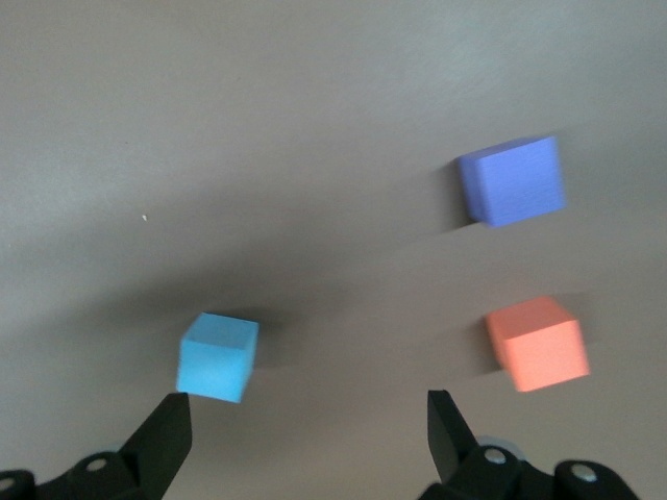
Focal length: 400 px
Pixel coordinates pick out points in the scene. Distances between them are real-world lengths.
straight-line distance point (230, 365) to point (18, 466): 34.2 centimeters.
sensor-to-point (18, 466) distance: 48.3 centimeters.
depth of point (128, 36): 35.3 centimeters.
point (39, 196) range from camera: 39.1 centimeters.
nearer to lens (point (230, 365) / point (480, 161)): Point (480, 161).
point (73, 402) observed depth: 45.8 centimeters.
